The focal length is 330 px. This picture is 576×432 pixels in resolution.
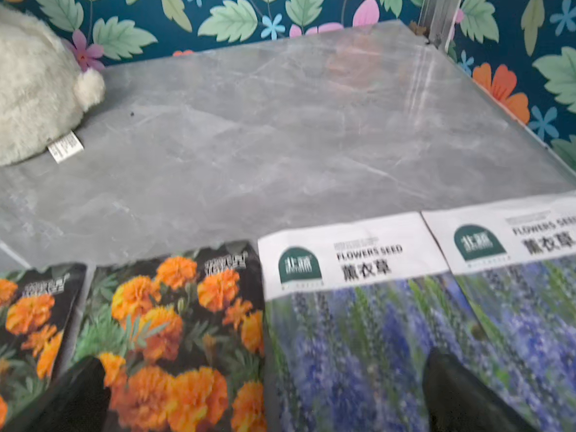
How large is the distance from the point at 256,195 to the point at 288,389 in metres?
0.126

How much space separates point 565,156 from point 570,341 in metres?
0.230

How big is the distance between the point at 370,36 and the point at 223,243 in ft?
1.107

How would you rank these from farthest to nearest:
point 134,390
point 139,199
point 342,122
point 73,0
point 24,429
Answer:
point 73,0 → point 342,122 → point 139,199 → point 134,390 → point 24,429

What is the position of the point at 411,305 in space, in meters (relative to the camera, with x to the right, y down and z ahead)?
(0.067, 0.045, 0.196)

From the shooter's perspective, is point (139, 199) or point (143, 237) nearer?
point (143, 237)

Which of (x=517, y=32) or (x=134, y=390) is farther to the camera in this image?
(x=517, y=32)

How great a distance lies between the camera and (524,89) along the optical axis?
36.6 cm

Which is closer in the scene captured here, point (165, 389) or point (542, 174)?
point (165, 389)

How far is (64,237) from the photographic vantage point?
0.229 metres

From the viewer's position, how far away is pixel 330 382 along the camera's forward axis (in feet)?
0.561

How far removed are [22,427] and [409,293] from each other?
0.181m

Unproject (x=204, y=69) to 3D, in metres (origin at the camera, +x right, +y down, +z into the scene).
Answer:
(-0.102, -0.168, 0.382)

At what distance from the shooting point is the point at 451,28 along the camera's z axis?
0.433m

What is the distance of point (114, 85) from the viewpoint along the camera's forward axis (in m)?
0.365

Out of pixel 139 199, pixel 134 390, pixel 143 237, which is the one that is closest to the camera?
pixel 134 390

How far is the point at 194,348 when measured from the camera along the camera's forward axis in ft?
0.595

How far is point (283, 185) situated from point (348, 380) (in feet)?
0.434

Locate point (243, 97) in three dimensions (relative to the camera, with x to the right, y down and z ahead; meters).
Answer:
(-0.047, -0.118, 0.337)

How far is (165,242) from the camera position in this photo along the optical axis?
0.226 metres

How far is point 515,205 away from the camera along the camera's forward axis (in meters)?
0.240

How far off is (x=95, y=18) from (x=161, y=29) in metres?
0.078

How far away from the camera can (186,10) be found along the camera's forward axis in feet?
1.239
